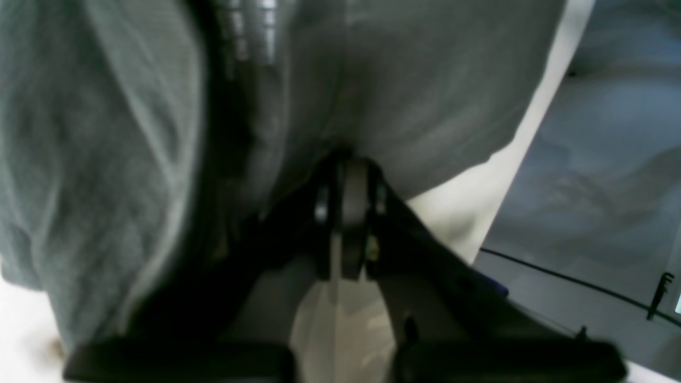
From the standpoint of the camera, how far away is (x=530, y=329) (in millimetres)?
55

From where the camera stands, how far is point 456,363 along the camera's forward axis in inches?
1.59

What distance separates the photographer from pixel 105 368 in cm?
3.9

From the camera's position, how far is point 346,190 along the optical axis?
0.096 m

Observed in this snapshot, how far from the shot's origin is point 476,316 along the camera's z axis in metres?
0.056

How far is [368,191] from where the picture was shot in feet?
0.321
